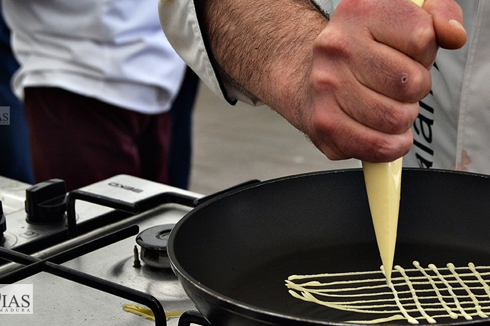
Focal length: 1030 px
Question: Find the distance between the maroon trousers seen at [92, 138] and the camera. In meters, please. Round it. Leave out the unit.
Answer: 2.5

